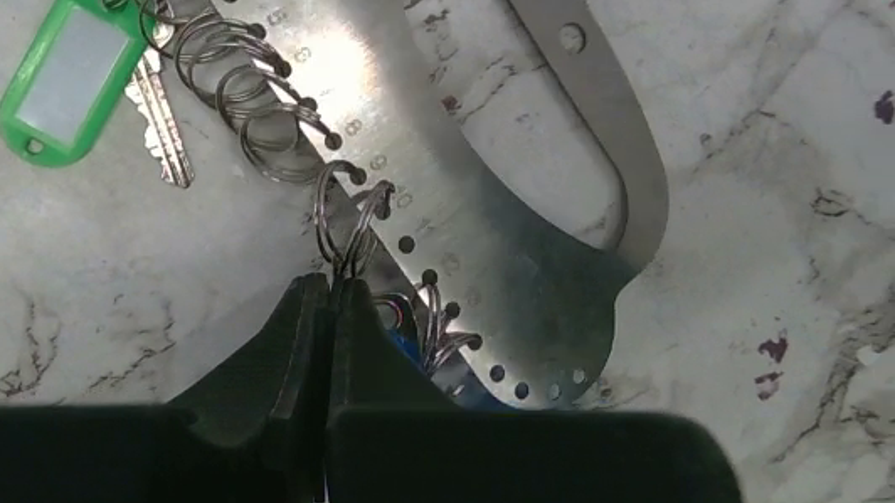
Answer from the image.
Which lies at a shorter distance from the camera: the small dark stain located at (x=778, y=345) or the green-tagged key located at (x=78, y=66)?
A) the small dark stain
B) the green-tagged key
B) the green-tagged key
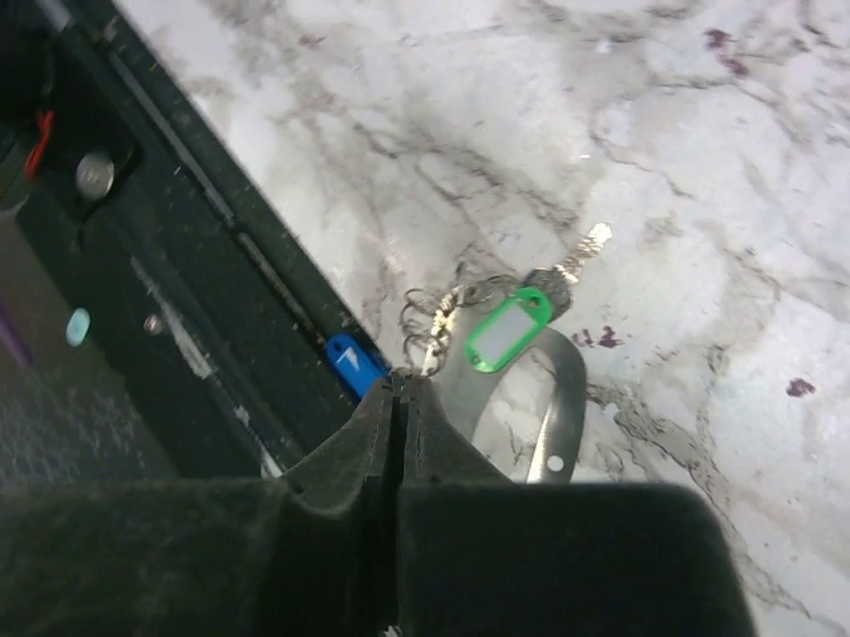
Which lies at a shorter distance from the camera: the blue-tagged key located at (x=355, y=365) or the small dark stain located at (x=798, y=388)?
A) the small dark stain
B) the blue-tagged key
A) the small dark stain
